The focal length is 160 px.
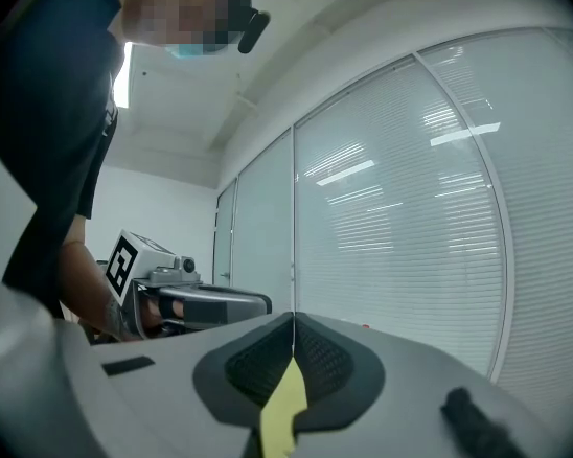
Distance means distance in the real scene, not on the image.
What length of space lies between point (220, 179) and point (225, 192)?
505 mm

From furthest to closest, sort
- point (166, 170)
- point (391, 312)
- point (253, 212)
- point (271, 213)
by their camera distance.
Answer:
point (166, 170)
point (253, 212)
point (271, 213)
point (391, 312)

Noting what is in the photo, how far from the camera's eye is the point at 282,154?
136.9 cm

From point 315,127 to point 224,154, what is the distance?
240.8cm

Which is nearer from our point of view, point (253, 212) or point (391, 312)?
point (391, 312)

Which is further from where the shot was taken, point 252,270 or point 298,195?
point 252,270

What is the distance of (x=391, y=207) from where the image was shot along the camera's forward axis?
2.132 feet

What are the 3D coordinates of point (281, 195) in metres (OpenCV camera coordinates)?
(-0.040, -0.281, 1.286)

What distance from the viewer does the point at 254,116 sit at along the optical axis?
2.048m

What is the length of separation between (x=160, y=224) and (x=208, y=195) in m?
0.977

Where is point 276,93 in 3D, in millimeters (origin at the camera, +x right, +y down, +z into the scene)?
(-141, -1745, 1684)

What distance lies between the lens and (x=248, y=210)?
1700mm

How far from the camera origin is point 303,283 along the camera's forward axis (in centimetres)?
99.2

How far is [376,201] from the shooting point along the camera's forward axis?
2.329ft

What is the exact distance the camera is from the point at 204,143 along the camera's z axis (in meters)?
2.659

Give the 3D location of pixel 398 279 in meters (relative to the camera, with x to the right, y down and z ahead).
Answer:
(0.492, 0.220, 0.579)

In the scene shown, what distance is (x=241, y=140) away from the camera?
2269 mm

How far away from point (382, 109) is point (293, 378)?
56.59 inches

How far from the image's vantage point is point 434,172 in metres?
0.504

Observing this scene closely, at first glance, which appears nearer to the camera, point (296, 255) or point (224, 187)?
point (296, 255)

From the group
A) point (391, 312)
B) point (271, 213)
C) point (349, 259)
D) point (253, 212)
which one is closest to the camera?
point (391, 312)

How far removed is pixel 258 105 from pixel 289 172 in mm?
1673

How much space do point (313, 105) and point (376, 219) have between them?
1.109 m
